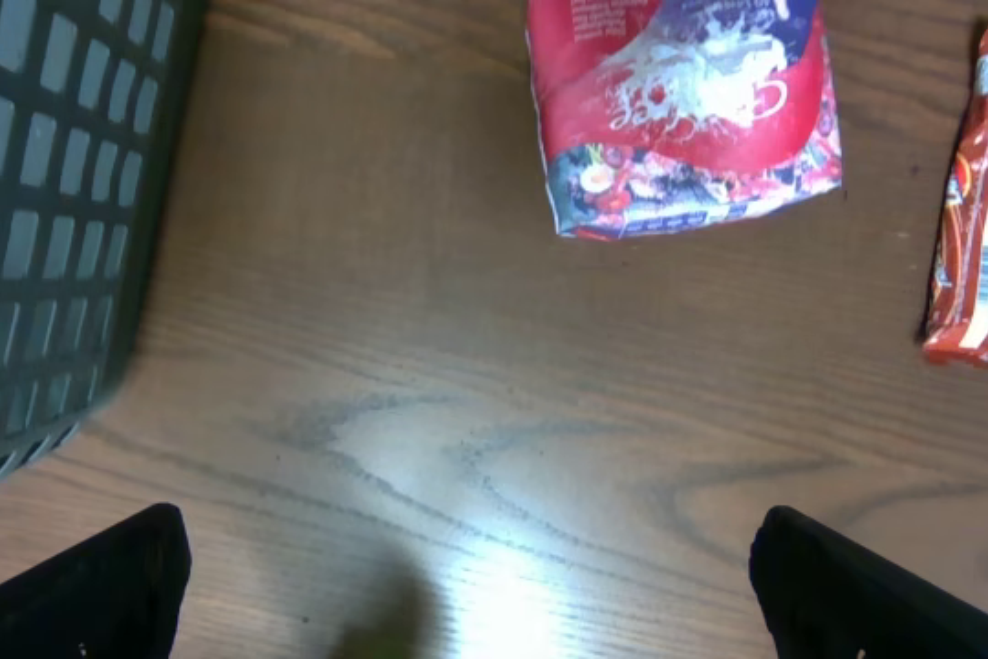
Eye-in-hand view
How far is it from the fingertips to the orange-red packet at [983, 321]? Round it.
35 cm
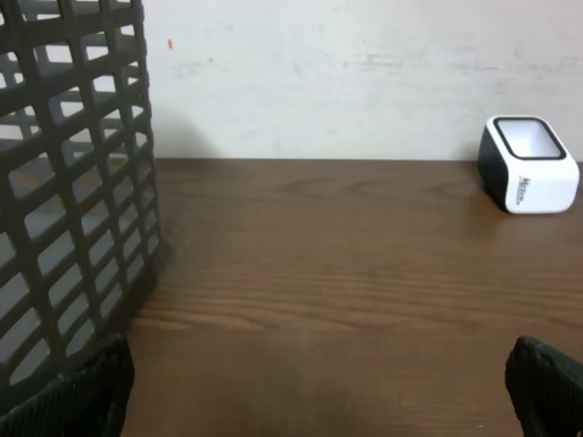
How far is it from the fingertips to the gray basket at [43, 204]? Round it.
17 cm
